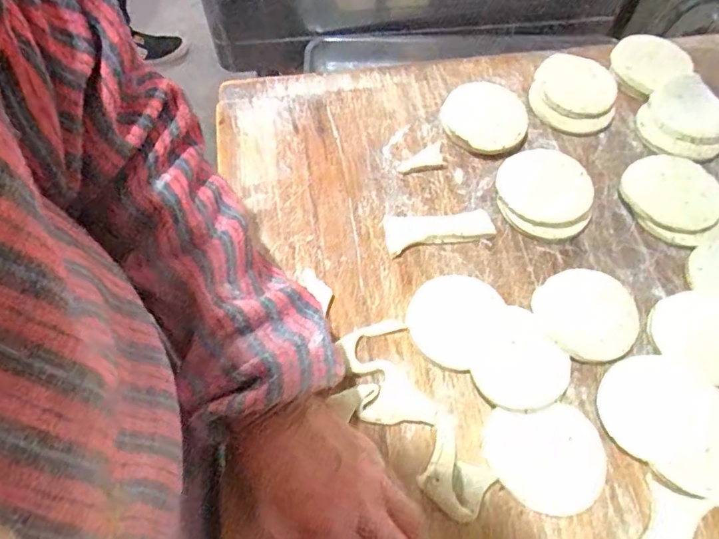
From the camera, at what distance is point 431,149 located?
18.67 inches

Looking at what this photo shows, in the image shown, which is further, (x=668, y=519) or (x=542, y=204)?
(x=542, y=204)

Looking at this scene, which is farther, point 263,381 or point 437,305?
point 437,305

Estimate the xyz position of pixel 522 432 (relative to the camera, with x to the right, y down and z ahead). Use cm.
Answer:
(11.4, 11.4, 35.2)

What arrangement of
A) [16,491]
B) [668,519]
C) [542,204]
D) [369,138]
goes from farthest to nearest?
[369,138]
[542,204]
[668,519]
[16,491]

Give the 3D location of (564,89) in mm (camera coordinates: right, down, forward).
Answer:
(195, -172, 479)

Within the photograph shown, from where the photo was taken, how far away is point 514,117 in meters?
0.46

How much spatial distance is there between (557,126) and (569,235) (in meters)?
0.12

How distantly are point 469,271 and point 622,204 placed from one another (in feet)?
0.51

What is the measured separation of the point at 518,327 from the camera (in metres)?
0.38

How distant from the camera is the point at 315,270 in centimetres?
41.6

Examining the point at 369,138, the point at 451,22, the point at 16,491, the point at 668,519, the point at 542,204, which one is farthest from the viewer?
the point at 451,22

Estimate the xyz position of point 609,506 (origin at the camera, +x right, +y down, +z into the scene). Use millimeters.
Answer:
(169, 161, 340)

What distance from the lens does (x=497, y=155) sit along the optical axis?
46.6cm

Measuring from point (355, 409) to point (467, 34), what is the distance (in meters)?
0.82

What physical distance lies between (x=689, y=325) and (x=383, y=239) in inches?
9.66

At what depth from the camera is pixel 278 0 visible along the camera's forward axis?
0.89m

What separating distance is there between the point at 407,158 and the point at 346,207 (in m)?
0.08

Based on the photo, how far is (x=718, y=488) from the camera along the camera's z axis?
0.33m

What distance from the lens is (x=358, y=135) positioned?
488mm

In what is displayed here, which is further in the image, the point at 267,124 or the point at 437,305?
the point at 267,124

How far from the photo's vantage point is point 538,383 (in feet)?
1.18

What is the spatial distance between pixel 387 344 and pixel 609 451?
17.2cm
